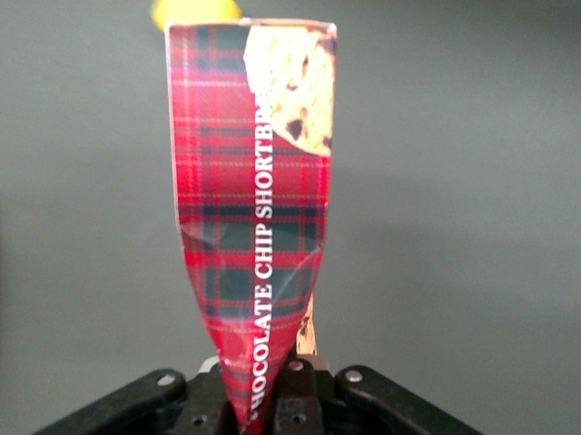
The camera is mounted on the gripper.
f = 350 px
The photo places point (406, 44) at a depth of 35.6 cm.
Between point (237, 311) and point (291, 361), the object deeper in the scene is point (291, 361).
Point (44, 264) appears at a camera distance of 40.5 cm.
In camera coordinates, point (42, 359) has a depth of 42.9 cm.
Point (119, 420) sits 9.1 cm from the camera.
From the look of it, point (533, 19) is 35.4 cm from the camera.
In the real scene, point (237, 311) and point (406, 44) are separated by 36.0 cm, point to point.
